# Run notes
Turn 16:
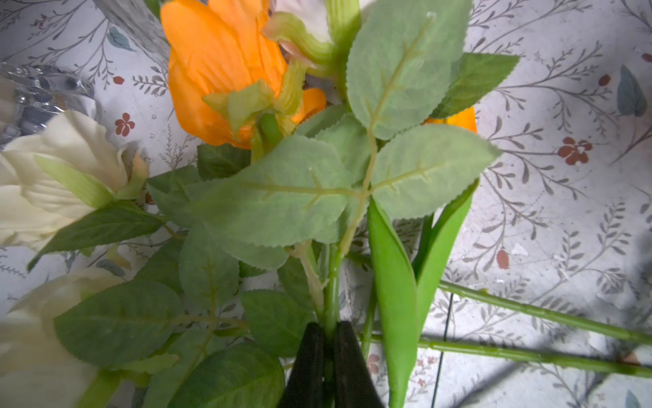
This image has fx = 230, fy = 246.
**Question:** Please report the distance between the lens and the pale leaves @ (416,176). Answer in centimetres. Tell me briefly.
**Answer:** The camera is 9 centimeters from the pale leaves @ (416,176).

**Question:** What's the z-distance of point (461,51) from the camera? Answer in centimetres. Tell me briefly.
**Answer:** Close to 8 centimeters.

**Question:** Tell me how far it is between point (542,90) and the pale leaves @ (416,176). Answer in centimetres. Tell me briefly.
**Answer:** It's about 13 centimeters.

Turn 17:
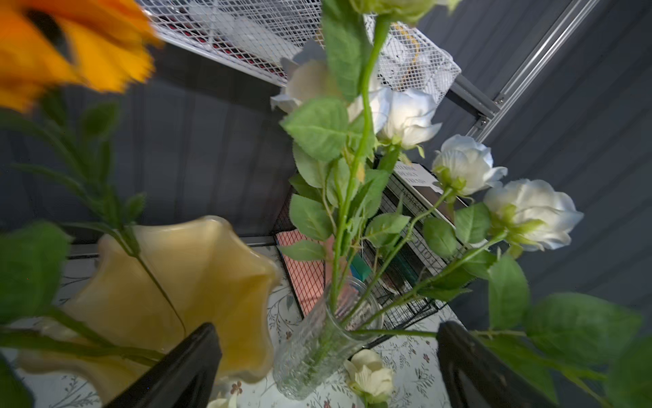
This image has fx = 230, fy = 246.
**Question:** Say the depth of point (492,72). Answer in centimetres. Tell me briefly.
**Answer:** It's about 51 centimeters away.

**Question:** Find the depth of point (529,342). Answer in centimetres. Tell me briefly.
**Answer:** The depth is 16 centimeters.

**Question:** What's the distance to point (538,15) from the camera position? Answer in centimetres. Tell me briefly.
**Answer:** The camera is 46 centimeters from point (538,15).

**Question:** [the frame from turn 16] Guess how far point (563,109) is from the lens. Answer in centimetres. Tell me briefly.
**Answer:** Close to 14 centimeters.

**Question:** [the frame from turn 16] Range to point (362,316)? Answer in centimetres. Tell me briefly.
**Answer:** Somewhere near 14 centimeters.

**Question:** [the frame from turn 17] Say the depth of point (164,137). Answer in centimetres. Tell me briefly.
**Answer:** Depth: 33 centimeters.

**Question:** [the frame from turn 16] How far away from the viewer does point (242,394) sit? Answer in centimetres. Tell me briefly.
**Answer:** Around 12 centimeters.

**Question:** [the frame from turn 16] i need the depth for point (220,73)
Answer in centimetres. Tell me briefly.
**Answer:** The depth is 9 centimeters.

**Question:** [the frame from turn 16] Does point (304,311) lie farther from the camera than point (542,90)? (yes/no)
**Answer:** no

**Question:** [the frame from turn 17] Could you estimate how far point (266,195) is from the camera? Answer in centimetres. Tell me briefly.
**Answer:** The camera is 49 centimeters from point (266,195).

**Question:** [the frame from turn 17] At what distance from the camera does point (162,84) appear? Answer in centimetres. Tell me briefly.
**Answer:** 29 centimeters or so.

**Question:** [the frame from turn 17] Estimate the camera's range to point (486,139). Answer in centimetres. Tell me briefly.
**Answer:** I'd estimate 62 centimeters.

